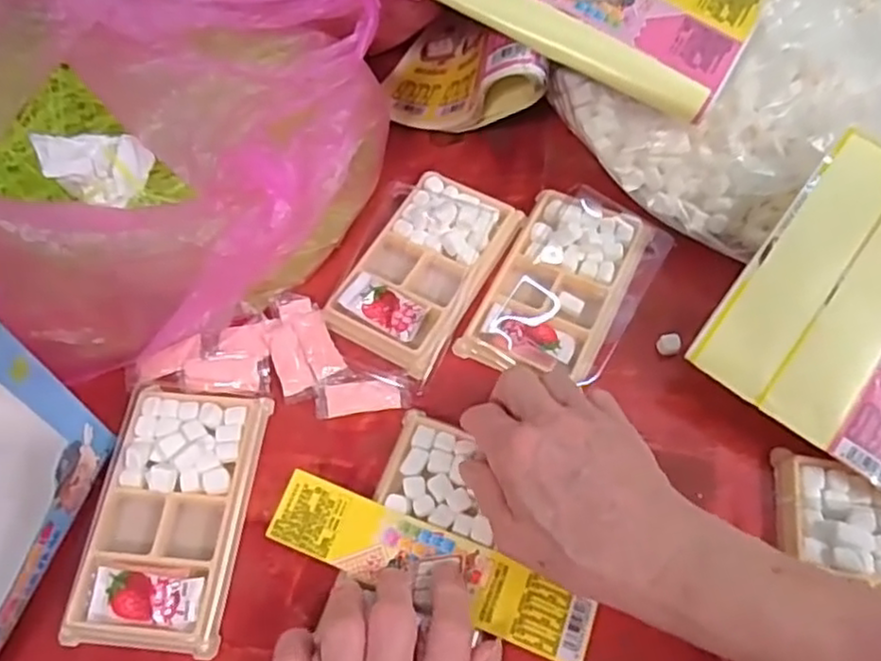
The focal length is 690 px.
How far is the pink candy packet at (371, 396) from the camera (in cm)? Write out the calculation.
Opposite edges: (315, 398), (415, 384)
Real span ≈ 6.0 cm
Apparent span = sqrt((415 - 315)^2 + (398 - 384)^2) = 101 px
Depth = focal length * real span / apparent span = 690 * 6.0 / 101 = 41.0 cm
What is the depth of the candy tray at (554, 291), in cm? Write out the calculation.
Opposite edges: (579, 199), (499, 371)
Real span ≈ 11.9 cm
Apparent span = sqrt((579 - 499)^2 + (371 - 199)^2) = 190 px
Depth = focal length * real span / apparent span = 690 * 11.9 / 190 = 43.2 cm
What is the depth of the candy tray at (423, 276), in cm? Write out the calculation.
Opposite edges: (471, 188), (371, 352)
Real span ≈ 12.4 cm
Apparent span = sqrt((471 - 371)^2 + (352 - 188)^2) = 192 px
Depth = focal length * real span / apparent span = 690 * 12.4 / 192 = 44.6 cm
